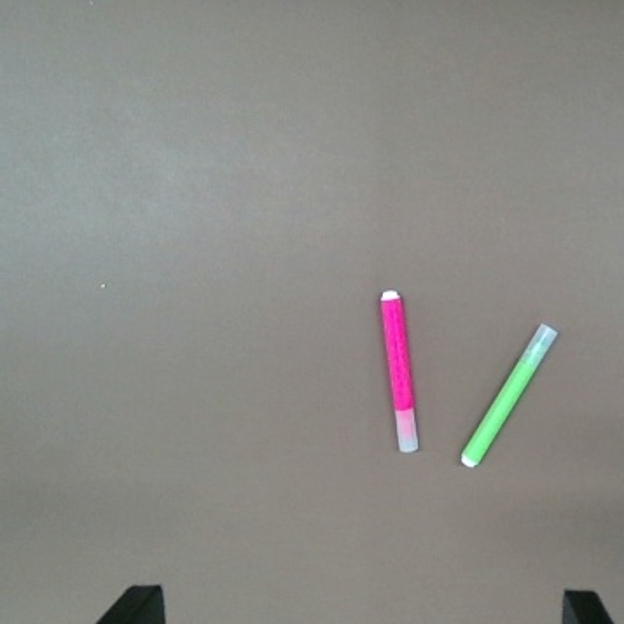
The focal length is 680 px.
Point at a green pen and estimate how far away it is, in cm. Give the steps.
Location: (525, 367)
Edges: (466, 466), (550, 326)
Apparent size = sqrt((550 - 466)**2 + (466 - 326)**2) = 163 px
True size ~ 13.4 cm
Depth = focal length * true size / apparent size = 680 * 13.4 / 163 = 55.9 cm
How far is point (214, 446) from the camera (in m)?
0.572
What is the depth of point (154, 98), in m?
0.536
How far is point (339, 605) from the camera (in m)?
0.589
